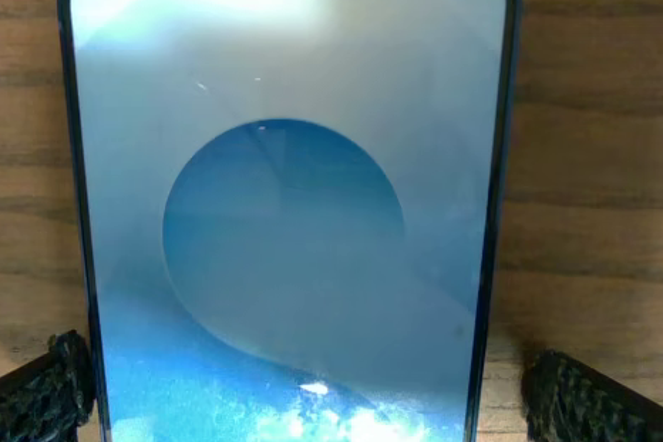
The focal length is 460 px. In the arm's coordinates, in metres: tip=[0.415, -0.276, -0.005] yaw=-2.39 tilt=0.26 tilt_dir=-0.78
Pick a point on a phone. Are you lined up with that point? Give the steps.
Phone: at (288, 84)
Spot straight below the gripper: (304, 378)
Gap right in the image: about -0.003 m
Gap up in the image: about 0.058 m
Image right, in the arm's axes = (cos(yaw), sin(yaw)) = (cos(-2.39), sin(-2.39)) = (-0.731, -0.683)
Image up, in the arm's axes = (-sin(yaw), cos(yaw)) = (0.683, -0.731)
Move = gap right * image right + gap up * image up = -0.003 * (-0.731, -0.683) + 0.058 * (0.683, -0.731) = (0.042, -0.040) m
Goal = tip + move = (0.415, -0.276) + (0.042, -0.040) = (0.457, -0.316) m
Distance to move = sqrt(0.042^2 + (-0.040)^2) = 0.058 m
Lined up (within 0.02 m)? 0.058 >= 0.02, so no
